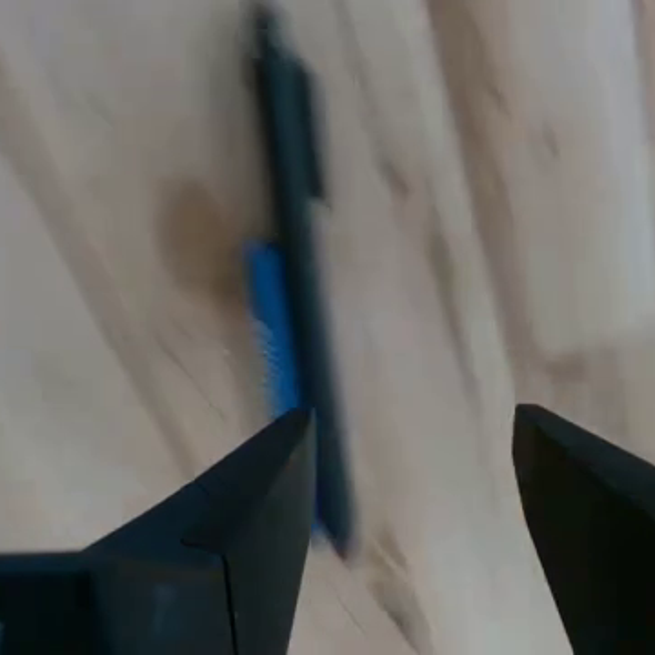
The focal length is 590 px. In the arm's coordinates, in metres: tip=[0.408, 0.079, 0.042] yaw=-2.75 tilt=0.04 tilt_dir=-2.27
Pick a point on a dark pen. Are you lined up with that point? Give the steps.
Dark pen: pixel (292, 239)
Where the gripper would land: (402, 340)
Gap right in the image ≈ -0.026 m
Gap up in the image ≈ 0.028 m
Image right, in the arm's axes = (cos(yaw), sin(yaw)) = (cos(-2.75), sin(-2.75)) = (-0.924, -0.382)
Image up, in the arm's axes = (-sin(yaw), cos(yaw)) = (0.382, -0.924)
Move = gap right * image right + gap up * image up = -0.026 * (-0.924, -0.382) + 0.028 * (0.382, -0.924) = (0.035, -0.016) m
New position = tip + move = (0.408, 0.079) + (0.035, -0.016) = (0.443, 0.063) m
Length of the move = sqrt(0.035^2 + (-0.016)^2) = 0.038 m
Lined up (within 0.02 m)? 0.038 >= 0.02, so no
